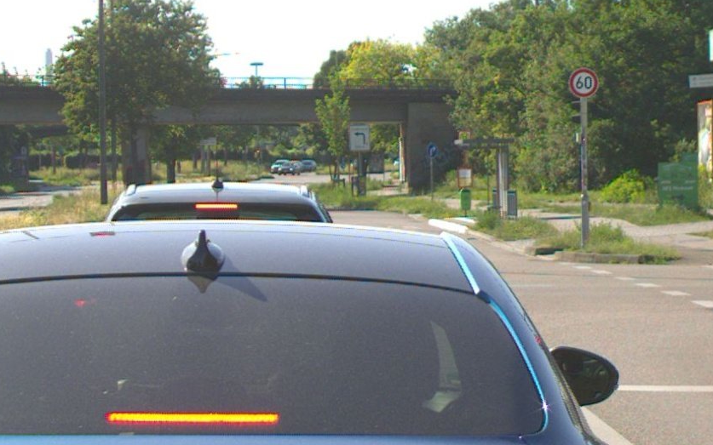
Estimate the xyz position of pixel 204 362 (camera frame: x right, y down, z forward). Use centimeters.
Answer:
(-25, 22, 472)

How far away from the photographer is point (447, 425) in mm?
5026

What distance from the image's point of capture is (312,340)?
5.27m

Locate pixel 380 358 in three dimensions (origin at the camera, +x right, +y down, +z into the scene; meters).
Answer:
(0.04, 0.24, 5.05)

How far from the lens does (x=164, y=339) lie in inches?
198

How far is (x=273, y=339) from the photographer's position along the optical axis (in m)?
5.03

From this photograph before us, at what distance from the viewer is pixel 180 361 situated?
4699 mm

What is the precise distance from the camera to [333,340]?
528cm

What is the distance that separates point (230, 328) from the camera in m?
5.00

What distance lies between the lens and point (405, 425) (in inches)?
197

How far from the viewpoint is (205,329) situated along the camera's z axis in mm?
5152
